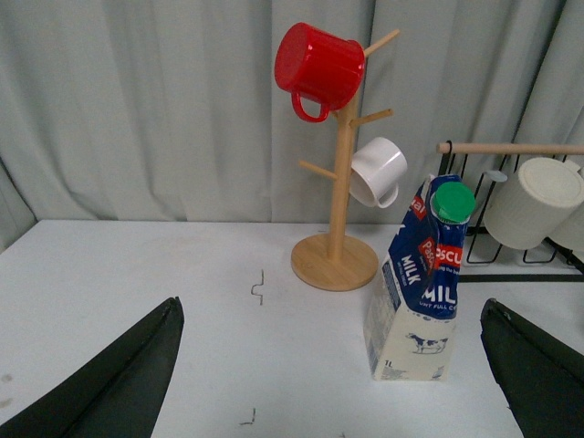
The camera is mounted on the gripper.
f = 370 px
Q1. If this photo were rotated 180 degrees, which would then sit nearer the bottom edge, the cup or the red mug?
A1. the red mug

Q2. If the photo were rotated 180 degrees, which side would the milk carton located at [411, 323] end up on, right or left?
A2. left

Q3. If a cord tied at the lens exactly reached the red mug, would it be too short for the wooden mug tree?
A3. yes

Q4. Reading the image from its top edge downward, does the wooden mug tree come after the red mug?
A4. yes

